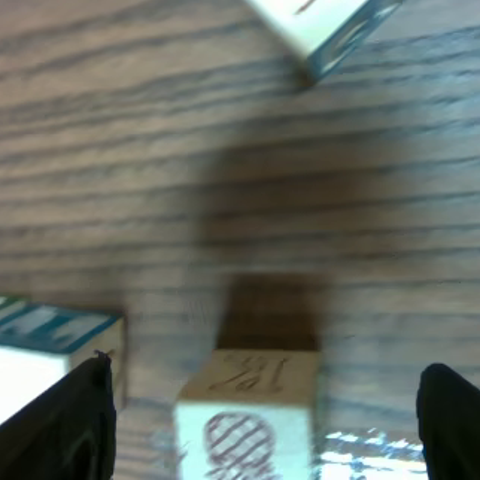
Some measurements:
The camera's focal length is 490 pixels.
If I widen the canvas only on the side opposite where the small pale cube @ (23,352) lies relative to the gripper, do I extend the left or right edge? Answer: Right
From the camera's perspective, if the gripper moves sideways to knock the small pale cube @ (23,352) aside, is the gripper side closest to the small pale cube @ (23,352) its right or left? Answer: Left
